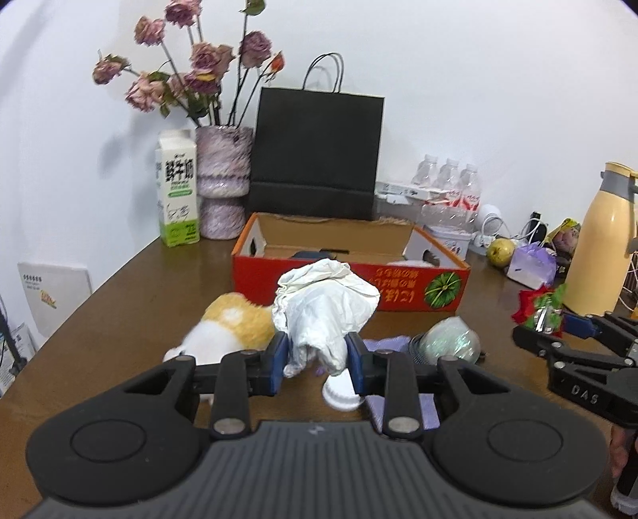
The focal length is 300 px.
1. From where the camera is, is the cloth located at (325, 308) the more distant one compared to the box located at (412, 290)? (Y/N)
N.
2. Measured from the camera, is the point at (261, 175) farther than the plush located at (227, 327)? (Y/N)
Y.
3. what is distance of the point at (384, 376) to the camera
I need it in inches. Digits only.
4.0
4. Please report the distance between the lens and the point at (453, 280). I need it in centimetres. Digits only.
38.8
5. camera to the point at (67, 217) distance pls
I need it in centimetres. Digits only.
66.0
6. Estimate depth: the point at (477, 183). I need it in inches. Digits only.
26.5
